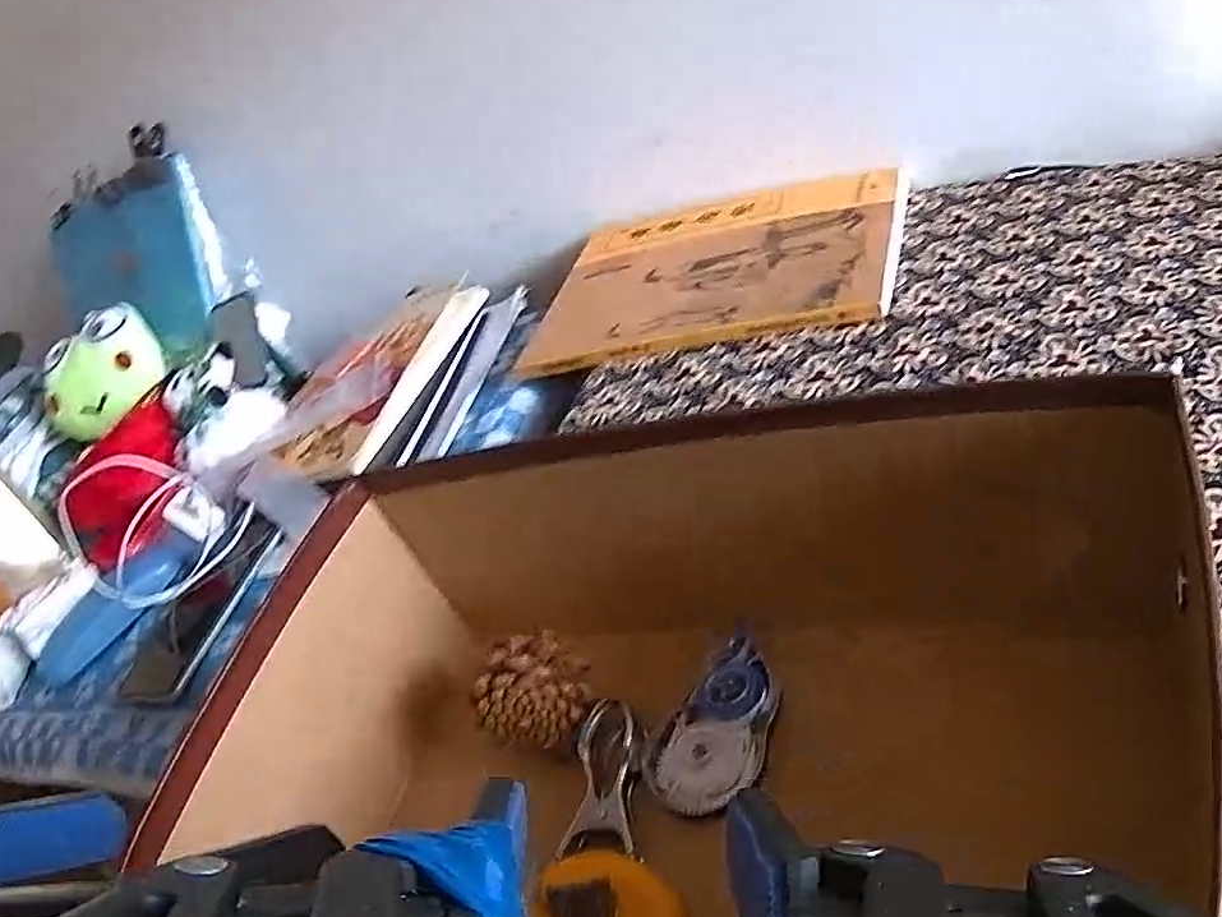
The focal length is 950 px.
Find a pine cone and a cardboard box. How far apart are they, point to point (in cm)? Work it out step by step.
Pine cone: pixel (536, 697), depth ≈ 36.0 cm
Cardboard box: pixel (968, 583), depth ≈ 33.6 cm
Offset across the image ≈ 16.6 cm
Depth offset = 36.0 − 33.6 = 2.4 cm
Distance = √(offset across the image² + depth offset²) = √(16.6² + 2.4²) = 16.8 cm
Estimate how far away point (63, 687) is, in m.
0.652
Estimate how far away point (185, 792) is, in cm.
30.5
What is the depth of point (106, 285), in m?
0.849
